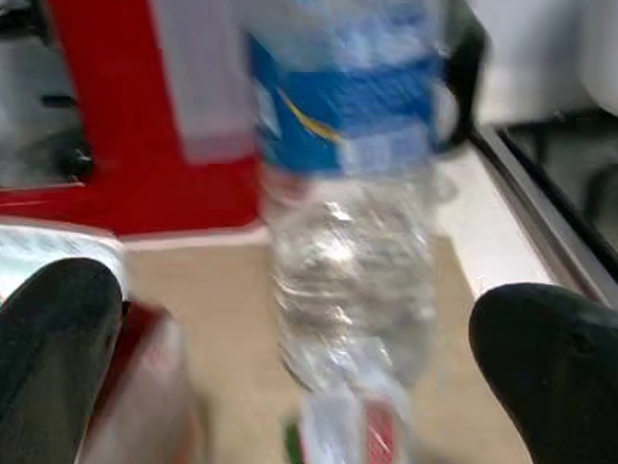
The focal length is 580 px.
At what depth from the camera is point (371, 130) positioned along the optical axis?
155mm

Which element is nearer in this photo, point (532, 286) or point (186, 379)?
point (532, 286)

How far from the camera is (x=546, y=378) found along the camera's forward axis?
83 mm

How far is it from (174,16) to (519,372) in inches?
11.36

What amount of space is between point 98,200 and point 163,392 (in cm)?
24.0

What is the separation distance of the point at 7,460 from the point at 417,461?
0.508ft

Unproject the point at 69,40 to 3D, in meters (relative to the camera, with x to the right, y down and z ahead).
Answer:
(-0.142, -0.113, 0.329)

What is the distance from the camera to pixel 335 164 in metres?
0.161

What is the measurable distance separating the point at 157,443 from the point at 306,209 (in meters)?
0.081

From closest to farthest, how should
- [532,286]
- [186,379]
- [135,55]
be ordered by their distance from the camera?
1. [532,286]
2. [186,379]
3. [135,55]

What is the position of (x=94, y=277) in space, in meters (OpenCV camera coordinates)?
(-0.035, 0.007, 0.090)

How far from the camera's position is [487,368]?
9.9 cm

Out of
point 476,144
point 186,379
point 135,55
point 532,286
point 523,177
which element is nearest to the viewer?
point 532,286

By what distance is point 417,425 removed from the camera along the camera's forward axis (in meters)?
0.203

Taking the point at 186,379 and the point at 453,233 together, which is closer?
the point at 186,379

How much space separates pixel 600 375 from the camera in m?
0.072

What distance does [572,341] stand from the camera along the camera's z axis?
0.078m

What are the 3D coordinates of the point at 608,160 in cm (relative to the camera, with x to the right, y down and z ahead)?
(19.1, -4.6, 38.8)

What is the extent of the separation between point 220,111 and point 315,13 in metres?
0.206

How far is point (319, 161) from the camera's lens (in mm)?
162

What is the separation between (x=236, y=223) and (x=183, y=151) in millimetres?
57

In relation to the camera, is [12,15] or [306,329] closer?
[306,329]

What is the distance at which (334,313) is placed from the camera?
19.2 cm
